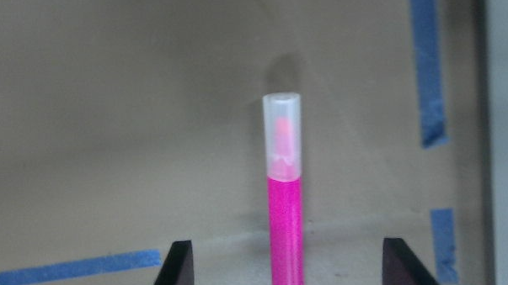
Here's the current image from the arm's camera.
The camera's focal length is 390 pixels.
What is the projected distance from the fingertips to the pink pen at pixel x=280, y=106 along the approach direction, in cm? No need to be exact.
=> 1
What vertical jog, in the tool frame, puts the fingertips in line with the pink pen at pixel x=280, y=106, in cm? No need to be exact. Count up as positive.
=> 6
